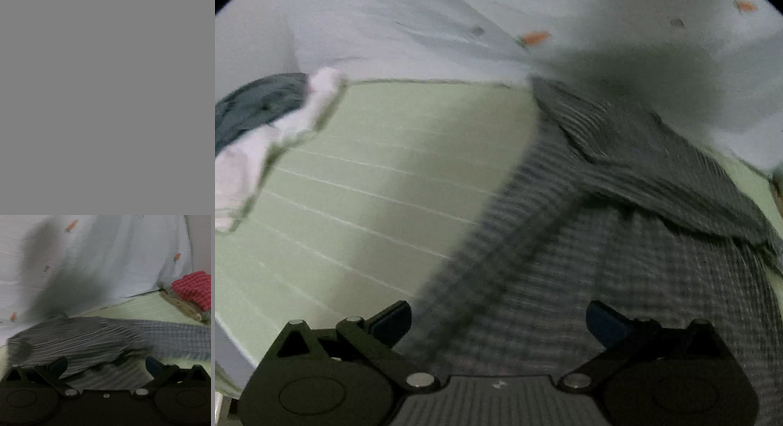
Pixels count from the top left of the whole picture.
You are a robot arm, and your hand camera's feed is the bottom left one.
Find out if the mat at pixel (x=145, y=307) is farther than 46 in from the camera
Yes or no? no
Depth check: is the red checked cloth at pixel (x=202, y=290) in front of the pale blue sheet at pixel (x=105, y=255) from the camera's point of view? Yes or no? yes
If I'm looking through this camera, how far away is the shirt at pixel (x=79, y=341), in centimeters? about 34.5 cm
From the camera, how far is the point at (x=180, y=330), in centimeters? about 28.8 cm
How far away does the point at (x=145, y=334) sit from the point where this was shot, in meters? about 0.304 m
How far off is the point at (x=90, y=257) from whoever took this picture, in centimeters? about 45.7 cm
